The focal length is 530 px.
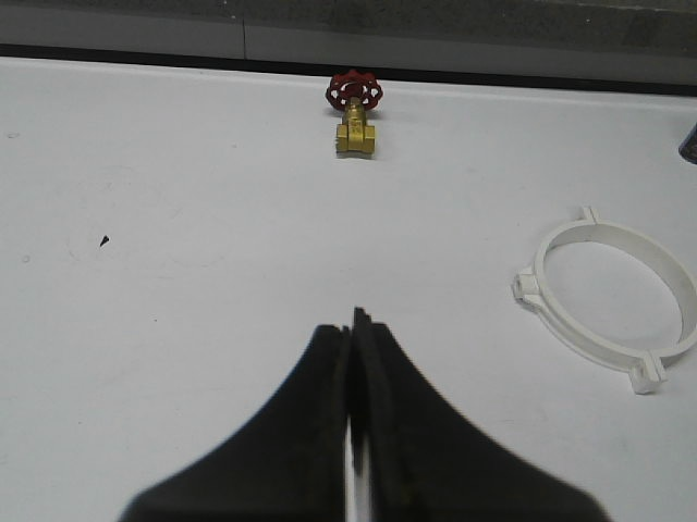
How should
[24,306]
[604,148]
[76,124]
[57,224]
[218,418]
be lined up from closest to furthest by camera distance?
[218,418] < [24,306] < [57,224] < [76,124] < [604,148]

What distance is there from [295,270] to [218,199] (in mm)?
94

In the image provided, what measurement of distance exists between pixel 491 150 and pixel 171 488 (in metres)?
0.48

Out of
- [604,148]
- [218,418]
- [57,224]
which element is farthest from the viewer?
[604,148]

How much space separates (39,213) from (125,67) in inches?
7.83

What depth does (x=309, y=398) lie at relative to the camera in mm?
89

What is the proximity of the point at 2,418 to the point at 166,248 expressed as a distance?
144 millimetres

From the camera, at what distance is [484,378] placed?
1.144ft

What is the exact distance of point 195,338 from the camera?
1.146 feet

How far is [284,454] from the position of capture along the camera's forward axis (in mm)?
70

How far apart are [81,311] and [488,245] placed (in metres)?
0.30

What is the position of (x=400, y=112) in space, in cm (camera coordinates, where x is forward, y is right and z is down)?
(52.8, 5.0, -12.3)

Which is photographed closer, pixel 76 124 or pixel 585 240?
pixel 585 240

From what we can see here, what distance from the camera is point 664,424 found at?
33.9 centimetres

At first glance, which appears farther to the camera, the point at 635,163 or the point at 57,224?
the point at 635,163

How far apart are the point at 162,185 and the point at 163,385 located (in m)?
0.17

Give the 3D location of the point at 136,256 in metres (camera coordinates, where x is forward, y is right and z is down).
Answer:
(0.388, -0.154, 0.014)

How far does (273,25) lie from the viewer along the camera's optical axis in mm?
521

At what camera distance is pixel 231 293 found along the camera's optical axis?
14.74 inches

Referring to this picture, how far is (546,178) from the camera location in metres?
0.48

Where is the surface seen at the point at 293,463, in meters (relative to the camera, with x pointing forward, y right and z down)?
(0.068, -0.007, 0.029)

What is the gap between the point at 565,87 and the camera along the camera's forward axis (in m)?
0.58

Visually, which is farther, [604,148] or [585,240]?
[604,148]
